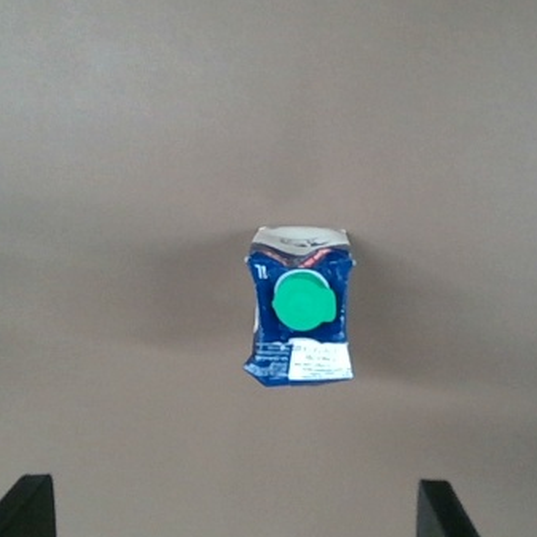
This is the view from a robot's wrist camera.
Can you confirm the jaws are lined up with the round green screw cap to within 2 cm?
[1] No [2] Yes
[1]
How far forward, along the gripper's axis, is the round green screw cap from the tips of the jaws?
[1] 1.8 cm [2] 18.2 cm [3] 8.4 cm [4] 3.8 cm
[2]
